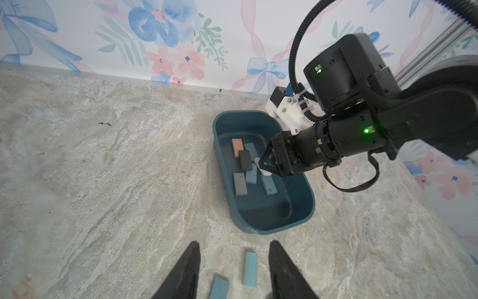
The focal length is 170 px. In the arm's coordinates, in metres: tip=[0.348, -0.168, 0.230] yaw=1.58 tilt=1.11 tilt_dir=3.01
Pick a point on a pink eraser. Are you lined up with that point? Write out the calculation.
Pink eraser: pixel (238, 146)
Spot straight below the gripper: (199, 268)
Offset right in the image ~ 0.061 m
Offset up in the image ~ 0.222 m
Image right, in the arm's axes = (cos(yaw), sin(yaw)) = (cos(1.58), sin(1.58)) = (-0.009, 1.000)
Image up, in the arm's axes = (-sin(yaw), cos(yaw)) = (-1.000, -0.009)
Move = offset right * image right + offset up * image up = 0.061 * (-0.009, 1.000) + 0.222 * (-1.000, -0.009) = (-0.223, 0.059) m
Target = tip + move = (0.348, -0.168) + (-0.223, 0.059) = (0.125, -0.109) m
Distance to move = sqrt((-0.223)**2 + 0.059**2) = 0.231 m
Lined up (within 0.02 m)? 0.231 >= 0.02, so no
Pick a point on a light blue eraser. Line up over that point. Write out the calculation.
Light blue eraser: pixel (249, 275)
Spot straight below the gripper: (199, 268)
Offset right in the image ~ 0.079 m
Offset up in the image ~ -0.009 m
Image right, in the arm's axes = (cos(yaw), sin(yaw)) = (cos(1.58), sin(1.58)) = (-0.009, 1.000)
Image up, in the arm's axes = (-sin(yaw), cos(yaw)) = (-1.000, -0.009)
Move = offset right * image right + offset up * image up = 0.079 * (-0.009, 1.000) + (-0.009) * (-1.000, -0.009) = (0.008, 0.079) m
Target = tip + move = (0.348, -0.168) + (0.008, 0.079) = (0.356, -0.089) m
Distance to move = sqrt(0.008**2 + 0.079**2) = 0.079 m
Already lined up (within 0.02 m)? 0.079 >= 0.02, so no
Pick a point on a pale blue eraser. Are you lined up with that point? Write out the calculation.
Pale blue eraser: pixel (251, 175)
Spot straight below the gripper: (199, 268)
Offset right in the image ~ 0.090 m
Offset up in the image ~ 0.158 m
Image right, in the arm's axes = (cos(yaw), sin(yaw)) = (cos(1.58), sin(1.58)) = (-0.009, 1.000)
Image up, in the arm's axes = (-sin(yaw), cos(yaw)) = (-1.000, -0.009)
Move = offset right * image right + offset up * image up = 0.090 * (-0.009, 1.000) + 0.158 * (-1.000, -0.009) = (-0.159, 0.089) m
Target = tip + move = (0.348, -0.168) + (-0.159, 0.089) = (0.189, -0.079) m
Distance to move = sqrt((-0.159)**2 + 0.089**2) = 0.182 m
Lined up (within 0.02 m)? 0.182 >= 0.02, so no
